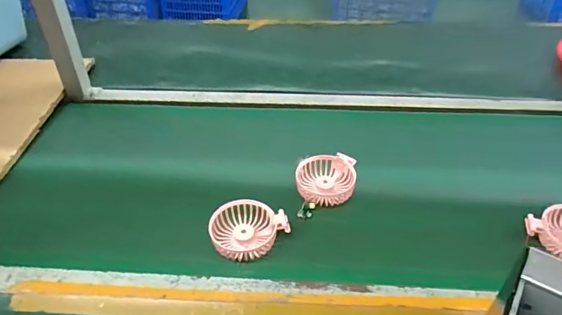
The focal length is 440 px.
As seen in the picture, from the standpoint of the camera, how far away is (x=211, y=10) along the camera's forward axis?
255.0cm

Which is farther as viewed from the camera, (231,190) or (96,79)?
(96,79)

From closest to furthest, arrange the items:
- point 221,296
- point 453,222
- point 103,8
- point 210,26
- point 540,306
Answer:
point 540,306, point 221,296, point 453,222, point 210,26, point 103,8

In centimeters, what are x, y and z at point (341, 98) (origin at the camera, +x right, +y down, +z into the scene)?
(12.0, -11.8, 87.3)

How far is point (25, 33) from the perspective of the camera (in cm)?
107.8

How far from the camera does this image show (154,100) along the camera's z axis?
0.891 meters

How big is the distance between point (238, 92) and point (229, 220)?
0.367m

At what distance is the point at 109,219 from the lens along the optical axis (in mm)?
709

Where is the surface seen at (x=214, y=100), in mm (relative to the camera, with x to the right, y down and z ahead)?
(-131, -113, 864)

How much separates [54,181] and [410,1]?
213.2cm

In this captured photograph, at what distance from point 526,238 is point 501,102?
0.345m

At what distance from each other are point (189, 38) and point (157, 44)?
0.268 feet

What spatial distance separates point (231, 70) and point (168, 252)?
16.83 inches

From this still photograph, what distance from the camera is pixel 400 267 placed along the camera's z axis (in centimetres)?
57.6

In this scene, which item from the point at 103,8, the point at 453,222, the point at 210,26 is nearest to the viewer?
the point at 453,222

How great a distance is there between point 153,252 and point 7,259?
0.204 m

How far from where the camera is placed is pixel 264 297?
1.731 feet

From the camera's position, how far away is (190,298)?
20.80 inches

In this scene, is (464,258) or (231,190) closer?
(464,258)

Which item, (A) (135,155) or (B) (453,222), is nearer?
(B) (453,222)

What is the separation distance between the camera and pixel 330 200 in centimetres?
63.7

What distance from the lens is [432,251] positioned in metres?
0.578

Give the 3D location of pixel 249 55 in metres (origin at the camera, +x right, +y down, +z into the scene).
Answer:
(-0.073, -0.238, 1.019)
